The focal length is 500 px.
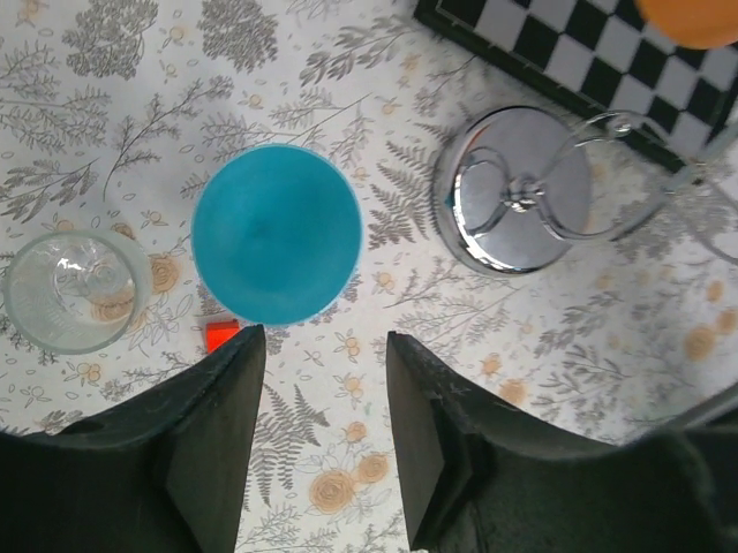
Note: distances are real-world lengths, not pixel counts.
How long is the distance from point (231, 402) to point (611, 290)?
476 mm

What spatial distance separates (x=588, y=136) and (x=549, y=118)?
2.07 inches

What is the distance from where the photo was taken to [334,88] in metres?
0.393

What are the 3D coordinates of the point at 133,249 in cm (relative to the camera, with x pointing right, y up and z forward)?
(-14.5, 1.7, 29.3)

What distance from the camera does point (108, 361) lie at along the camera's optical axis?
363 millimetres

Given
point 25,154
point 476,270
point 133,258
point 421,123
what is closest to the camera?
point 133,258

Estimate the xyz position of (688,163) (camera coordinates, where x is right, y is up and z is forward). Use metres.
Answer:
(0.296, 0.105, 0.482)

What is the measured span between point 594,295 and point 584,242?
54 millimetres

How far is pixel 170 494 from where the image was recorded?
0.202ft

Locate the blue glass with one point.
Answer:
(277, 230)

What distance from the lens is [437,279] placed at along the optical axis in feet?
1.440

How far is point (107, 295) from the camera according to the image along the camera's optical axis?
0.348 meters

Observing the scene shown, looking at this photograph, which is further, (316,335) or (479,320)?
(479,320)

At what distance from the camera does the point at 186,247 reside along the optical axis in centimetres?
37.2

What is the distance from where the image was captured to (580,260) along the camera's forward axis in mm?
482

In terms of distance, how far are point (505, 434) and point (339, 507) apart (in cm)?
40.7

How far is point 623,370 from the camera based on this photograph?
1.682 ft

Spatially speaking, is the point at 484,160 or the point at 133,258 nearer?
the point at 133,258
